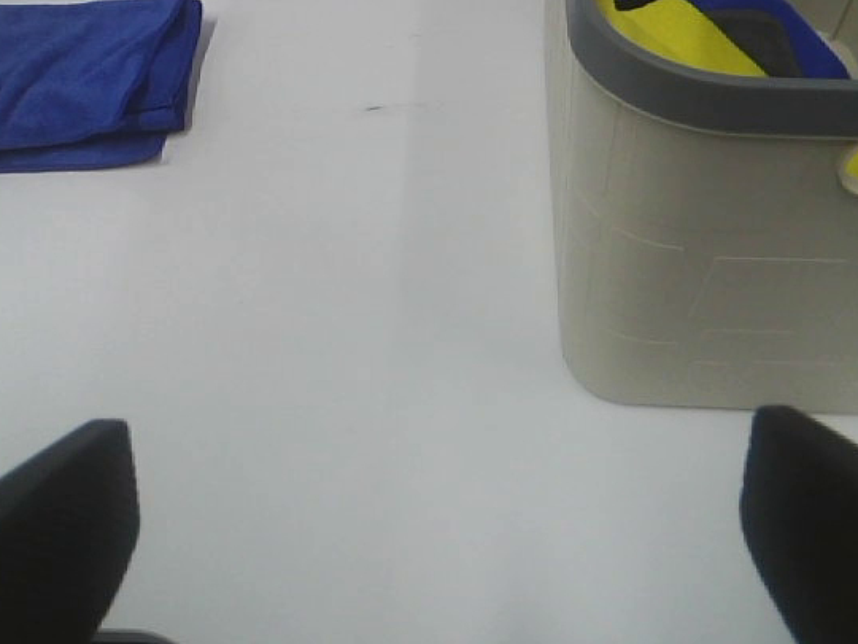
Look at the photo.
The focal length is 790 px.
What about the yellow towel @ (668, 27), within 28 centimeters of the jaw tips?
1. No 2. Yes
1.
